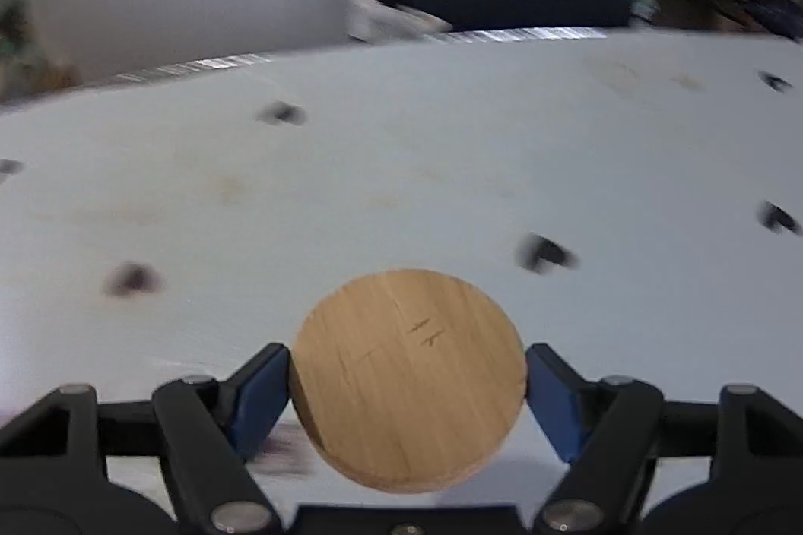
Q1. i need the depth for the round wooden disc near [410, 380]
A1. 12.7 centimeters.

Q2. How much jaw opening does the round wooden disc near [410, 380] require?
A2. 5.4 centimeters.

